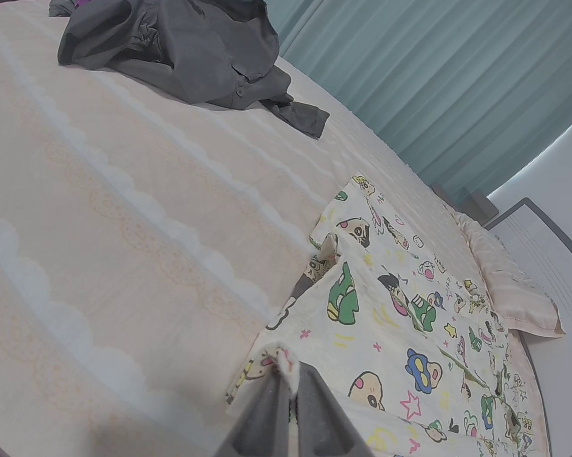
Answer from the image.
- Which is the more faraway one, the point at x=358, y=128 or the point at x=200, y=212?
- the point at x=358, y=128
- Say the depth of the point at x=349, y=145. Answer in centimetres.
- Roughly 52.5cm.
- Along the viewing direction, how far away is the point at x=504, y=267, in centimetres?
- It's roughly 67.3cm from the lens.
- If I'm looking through this camera, how far away is the point at x=358, y=243, in centimetres?
- Roughly 23.8cm.
- Which is farther from the spot the photo was taken from, the point at x=330, y=326 or the point at x=179, y=364?
- It would be the point at x=330, y=326.
- Tell me the distance between the point at x=200, y=212 and the point at x=330, y=326. Answer in centimetres.
- I get 11.8cm.
- Not the pixel distance, the real one: how far is the point at x=349, y=145 from the point at x=504, y=267, in centimetres?
- Best guess: 79.5cm.
